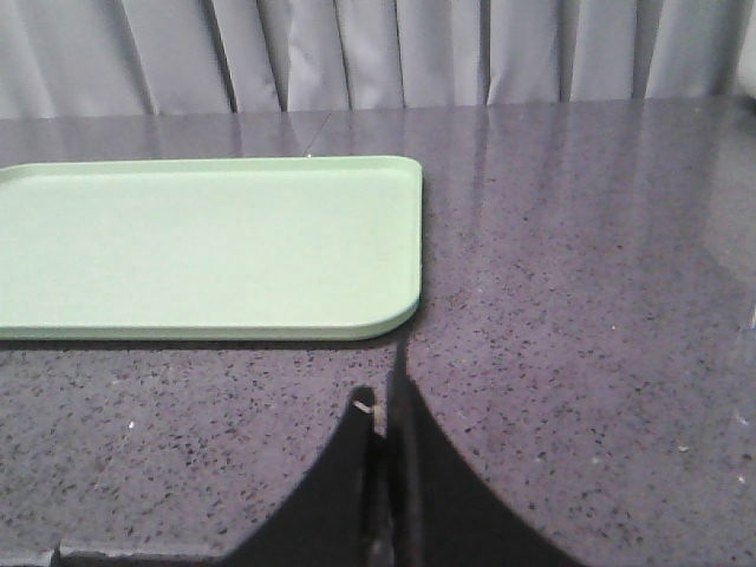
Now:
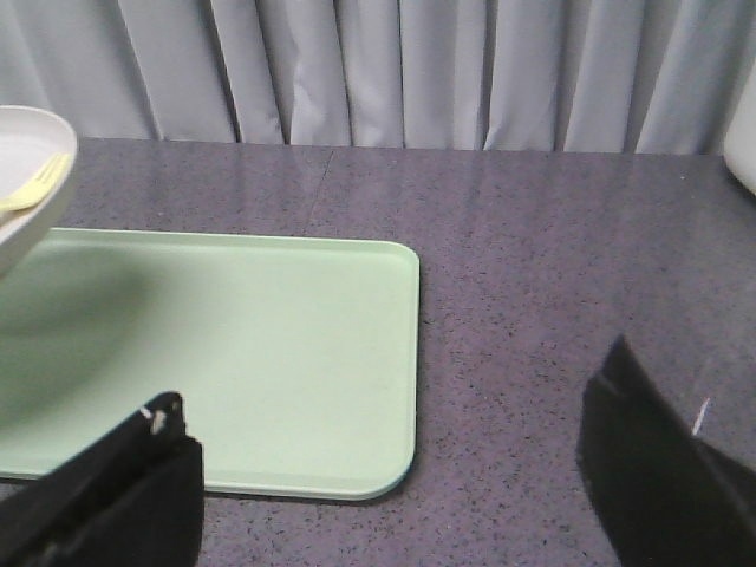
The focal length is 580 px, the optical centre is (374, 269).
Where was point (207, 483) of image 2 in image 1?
[181, 333]
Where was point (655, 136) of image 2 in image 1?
[663, 81]
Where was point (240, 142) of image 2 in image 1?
[236, 112]
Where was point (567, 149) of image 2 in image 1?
[573, 98]
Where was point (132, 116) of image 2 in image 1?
[128, 93]
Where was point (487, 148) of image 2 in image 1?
[490, 102]
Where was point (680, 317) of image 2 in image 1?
[714, 198]
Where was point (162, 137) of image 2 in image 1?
[157, 112]
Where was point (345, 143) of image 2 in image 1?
[343, 106]
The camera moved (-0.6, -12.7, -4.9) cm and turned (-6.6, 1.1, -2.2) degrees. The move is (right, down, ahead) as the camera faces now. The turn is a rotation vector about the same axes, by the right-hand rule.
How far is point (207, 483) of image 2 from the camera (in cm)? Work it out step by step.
Match in image 1: (181, 333)
Lens distortion: small
Corrected for the turn = (181, 333) rotated by (6.6, -1.1, 2.2) degrees = (169, 258)
Disparity in y = 258 − 483 = -225 px
Pixels from centre = 258 − 269 = -11 px
Depth = (focal length × move down − pixels from centre × move ahead) ÷ disparity = (580 × (-12.7) − (-11) × (-4.9)) ÷ (-225) = (-7366 − 53.9) ÷ (-225) = -7419.9 ÷ (-225) = 33.0 cm
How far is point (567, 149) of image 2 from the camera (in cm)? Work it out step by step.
Match in image 1: (573, 98)
Lens distortion: small
Corrected for the turn = (573, 98) rotated by (6.6, -1.1, 2.2) degrees = (576, 32)
Disparity in y = 32 − 149 = -117 px
Pixels from centre = 32 − 269 = -237 px
Depth = (focal length × move down − pixels from centre × move ahead) ÷ disparity = (580 × (-12.7) − (-237) × (-4.9)) ÷ (-117) = (-7366 − 1161.3) ÷ (-117) = -8527.3 ÷ (-117) = 72.9 cm
